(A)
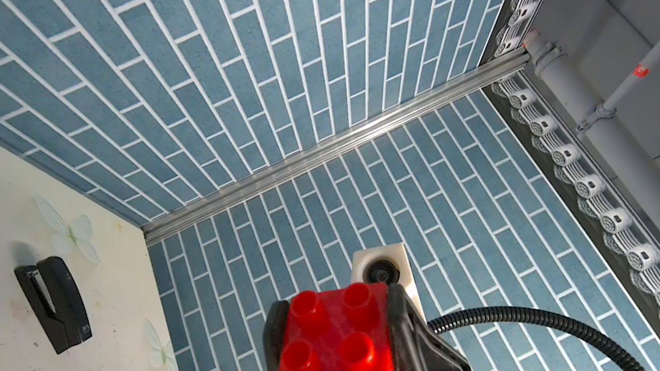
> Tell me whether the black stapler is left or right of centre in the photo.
left
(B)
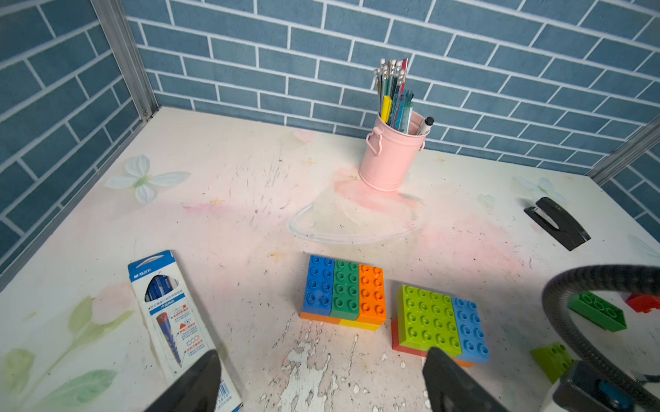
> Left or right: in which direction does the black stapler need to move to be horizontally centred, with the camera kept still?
left
